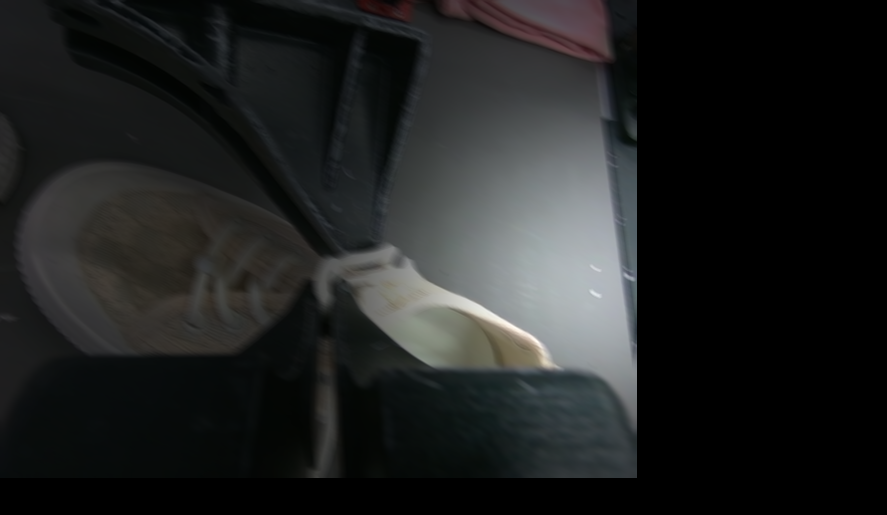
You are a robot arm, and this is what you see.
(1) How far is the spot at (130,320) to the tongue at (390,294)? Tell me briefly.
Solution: About 0.108 m, straight-line.
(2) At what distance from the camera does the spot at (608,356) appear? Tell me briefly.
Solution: The camera is 0.281 m from the spot at (608,356).
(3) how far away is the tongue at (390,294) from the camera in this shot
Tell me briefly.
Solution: About 0.165 m from the camera.
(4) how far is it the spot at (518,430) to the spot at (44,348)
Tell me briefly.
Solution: roughly 0.220 m
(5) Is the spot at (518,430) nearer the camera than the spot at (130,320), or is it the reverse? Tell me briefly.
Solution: That would be the spot at (518,430).
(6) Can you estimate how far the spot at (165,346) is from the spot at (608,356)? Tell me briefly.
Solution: About 0.303 m apart.
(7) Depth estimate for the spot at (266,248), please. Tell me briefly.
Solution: I'd say 0.174 m.
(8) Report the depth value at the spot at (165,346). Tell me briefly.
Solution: The depth is 0.158 m.
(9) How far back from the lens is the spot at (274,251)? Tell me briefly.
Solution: Close to 0.173 m.
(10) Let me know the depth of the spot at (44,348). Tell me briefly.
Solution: Approximately 0.186 m.
